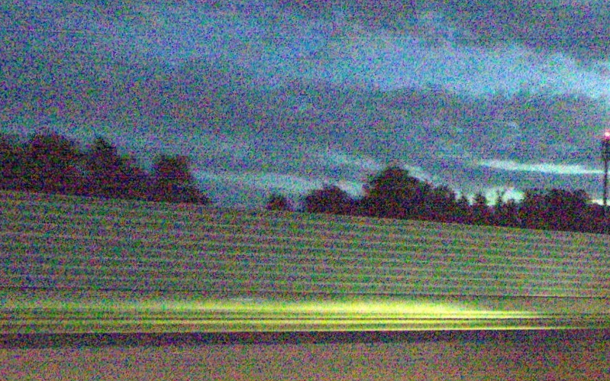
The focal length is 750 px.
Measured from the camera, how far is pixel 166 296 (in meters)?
27.8

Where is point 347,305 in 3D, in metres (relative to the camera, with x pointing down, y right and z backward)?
(4.41, 1.72, -30.13)

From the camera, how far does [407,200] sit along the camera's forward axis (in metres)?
63.5

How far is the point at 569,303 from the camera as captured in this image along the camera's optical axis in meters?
34.3

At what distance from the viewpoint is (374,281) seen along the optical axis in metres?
30.9

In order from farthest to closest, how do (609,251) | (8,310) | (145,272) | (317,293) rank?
1. (609,251)
2. (317,293)
3. (145,272)
4. (8,310)

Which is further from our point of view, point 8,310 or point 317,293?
point 317,293

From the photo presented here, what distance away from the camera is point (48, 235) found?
26.8 meters

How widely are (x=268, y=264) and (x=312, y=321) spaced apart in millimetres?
2744

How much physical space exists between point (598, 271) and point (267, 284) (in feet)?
55.6

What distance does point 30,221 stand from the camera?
2663cm

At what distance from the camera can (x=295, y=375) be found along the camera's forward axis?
904cm

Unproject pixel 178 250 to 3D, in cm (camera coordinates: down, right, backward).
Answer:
(213, -447, -2822)

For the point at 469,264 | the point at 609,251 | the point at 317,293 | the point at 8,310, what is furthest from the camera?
the point at 609,251

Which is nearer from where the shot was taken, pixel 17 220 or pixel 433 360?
pixel 433 360

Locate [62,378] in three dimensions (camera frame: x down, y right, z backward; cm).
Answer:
(191, -252, -820)

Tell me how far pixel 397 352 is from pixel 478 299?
2387cm

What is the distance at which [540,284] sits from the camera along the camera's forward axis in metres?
34.0

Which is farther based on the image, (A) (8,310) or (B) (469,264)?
(B) (469,264)

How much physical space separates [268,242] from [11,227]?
8667 mm

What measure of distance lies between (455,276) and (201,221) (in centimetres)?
1119

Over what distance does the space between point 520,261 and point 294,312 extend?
1179 centimetres

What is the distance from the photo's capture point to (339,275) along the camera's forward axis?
3036cm
